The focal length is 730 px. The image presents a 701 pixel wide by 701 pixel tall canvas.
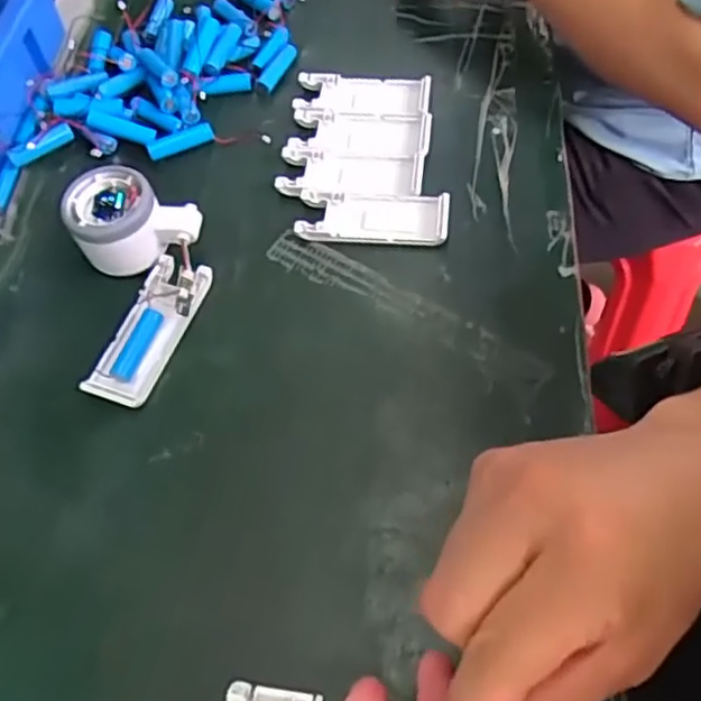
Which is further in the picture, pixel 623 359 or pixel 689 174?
pixel 689 174

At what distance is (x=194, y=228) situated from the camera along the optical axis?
1.617ft

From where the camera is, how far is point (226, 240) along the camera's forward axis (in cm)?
52.6

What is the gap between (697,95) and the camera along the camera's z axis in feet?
1.586

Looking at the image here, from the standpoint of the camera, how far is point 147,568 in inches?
16.57

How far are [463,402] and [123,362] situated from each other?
215 mm

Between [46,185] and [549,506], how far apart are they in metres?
0.469

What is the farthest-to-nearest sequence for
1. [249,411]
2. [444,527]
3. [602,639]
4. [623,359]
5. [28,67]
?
1. [28,67]
2. [249,411]
3. [444,527]
4. [623,359]
5. [602,639]

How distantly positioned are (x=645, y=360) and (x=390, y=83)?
1.130 feet

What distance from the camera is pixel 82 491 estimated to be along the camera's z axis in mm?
442

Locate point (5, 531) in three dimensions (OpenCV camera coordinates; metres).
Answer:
(-0.194, 0.101, 0.433)

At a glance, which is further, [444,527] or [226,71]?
[226,71]

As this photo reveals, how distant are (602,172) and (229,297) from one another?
1.384 ft

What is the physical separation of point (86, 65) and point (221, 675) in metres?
0.478

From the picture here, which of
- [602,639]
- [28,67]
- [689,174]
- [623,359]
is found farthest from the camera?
[689,174]

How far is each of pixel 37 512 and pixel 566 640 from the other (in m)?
0.326

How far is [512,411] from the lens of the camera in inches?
17.28

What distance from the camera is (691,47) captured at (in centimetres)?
46.2

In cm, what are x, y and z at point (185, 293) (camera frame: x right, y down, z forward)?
(-10.6, -3.7, 47.5)

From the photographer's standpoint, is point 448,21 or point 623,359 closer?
point 623,359

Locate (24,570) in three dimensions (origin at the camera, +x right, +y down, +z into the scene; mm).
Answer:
(-179, 120, 425)

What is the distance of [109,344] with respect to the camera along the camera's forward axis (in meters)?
0.480

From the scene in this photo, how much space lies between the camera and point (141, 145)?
0.566 m
